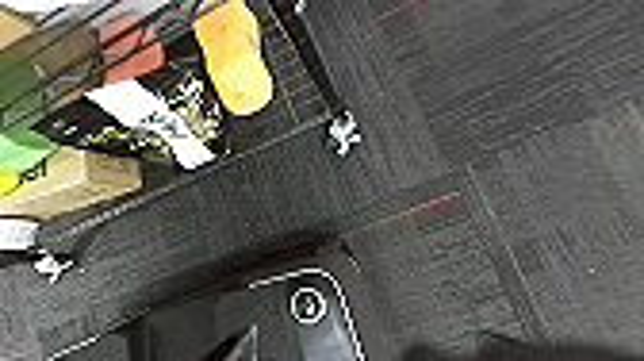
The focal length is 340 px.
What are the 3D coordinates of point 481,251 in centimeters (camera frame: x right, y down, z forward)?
(36.3, 14.6, 71.8)

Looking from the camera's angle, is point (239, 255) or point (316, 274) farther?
point (239, 255)

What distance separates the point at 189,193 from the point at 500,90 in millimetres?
807

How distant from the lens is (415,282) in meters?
0.74

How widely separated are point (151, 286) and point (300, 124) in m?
0.63

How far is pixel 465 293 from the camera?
28.17 inches

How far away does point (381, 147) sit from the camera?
797 millimetres

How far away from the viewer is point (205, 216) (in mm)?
887

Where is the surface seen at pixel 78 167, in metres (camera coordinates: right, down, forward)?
(-0.410, -0.029, 0.583)

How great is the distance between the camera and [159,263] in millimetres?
903

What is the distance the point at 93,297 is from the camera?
0.94m

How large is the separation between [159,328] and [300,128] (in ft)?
1.58

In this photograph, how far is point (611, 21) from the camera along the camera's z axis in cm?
70.8

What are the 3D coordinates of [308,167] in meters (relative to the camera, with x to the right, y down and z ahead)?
(-0.010, -0.041, 0.834)

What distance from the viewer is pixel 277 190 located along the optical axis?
0.85 meters

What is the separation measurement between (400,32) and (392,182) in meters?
0.37

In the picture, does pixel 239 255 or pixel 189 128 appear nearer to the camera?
pixel 189 128

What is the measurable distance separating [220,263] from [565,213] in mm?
793

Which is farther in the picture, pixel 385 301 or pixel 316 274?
pixel 385 301

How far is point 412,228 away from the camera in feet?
2.49

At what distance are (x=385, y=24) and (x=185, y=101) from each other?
1.814 ft
